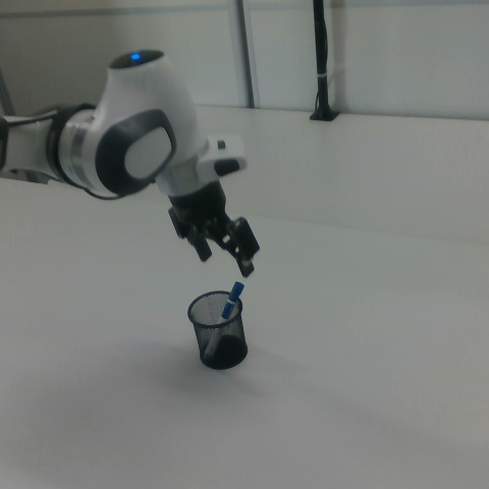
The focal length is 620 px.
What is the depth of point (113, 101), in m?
0.71
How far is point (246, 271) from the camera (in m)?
0.91
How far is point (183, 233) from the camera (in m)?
0.95
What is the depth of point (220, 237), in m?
0.88
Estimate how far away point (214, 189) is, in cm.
84.1
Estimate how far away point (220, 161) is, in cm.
80.1
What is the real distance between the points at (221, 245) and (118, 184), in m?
0.21
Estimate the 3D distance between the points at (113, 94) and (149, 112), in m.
0.04
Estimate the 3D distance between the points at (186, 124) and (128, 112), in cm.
8.6
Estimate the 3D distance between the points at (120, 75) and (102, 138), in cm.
8.2
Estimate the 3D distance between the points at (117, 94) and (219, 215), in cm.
22.7
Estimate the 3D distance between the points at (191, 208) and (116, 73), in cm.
20.5
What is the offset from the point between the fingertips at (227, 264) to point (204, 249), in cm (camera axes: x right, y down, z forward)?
-3.7, -2.3, 1.8
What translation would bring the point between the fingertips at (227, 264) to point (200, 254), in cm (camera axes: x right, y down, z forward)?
-4.3, -1.5, 1.4
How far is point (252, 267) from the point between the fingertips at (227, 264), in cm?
5.5
